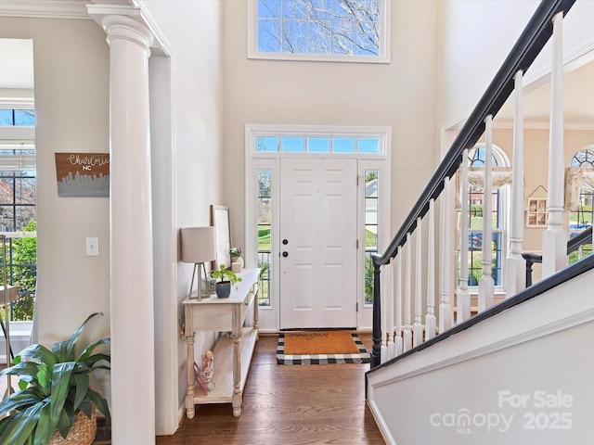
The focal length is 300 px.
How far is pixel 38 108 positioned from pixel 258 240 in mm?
2263

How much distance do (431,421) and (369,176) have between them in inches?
107

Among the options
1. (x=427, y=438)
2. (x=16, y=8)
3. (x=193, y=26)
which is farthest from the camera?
(x=193, y=26)

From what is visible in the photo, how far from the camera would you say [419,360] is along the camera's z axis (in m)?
1.39

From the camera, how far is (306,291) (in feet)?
11.7

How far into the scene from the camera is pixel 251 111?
3457 millimetres

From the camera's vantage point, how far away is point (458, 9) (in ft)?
10.3

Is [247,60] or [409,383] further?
[247,60]

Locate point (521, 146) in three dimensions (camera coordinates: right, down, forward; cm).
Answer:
(66, -23, 88)

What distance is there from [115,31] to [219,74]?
1976 millimetres

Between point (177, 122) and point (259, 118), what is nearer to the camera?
point (177, 122)

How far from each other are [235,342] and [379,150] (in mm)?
2701

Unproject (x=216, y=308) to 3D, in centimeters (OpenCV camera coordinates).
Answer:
(-54, 58, 200)

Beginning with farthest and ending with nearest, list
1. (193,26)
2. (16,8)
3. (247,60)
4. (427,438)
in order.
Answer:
(247,60) → (193,26) → (16,8) → (427,438)

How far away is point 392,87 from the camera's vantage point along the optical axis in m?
3.53

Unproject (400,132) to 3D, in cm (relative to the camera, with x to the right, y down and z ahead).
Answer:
(123, -108, 354)

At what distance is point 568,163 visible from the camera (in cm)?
386

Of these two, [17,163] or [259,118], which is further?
[259,118]

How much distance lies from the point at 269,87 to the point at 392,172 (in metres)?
1.76

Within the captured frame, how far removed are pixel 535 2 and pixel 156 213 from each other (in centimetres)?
299

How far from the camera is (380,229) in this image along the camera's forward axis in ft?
11.7

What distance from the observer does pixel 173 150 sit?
186 cm

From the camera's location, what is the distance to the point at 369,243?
11.8 ft
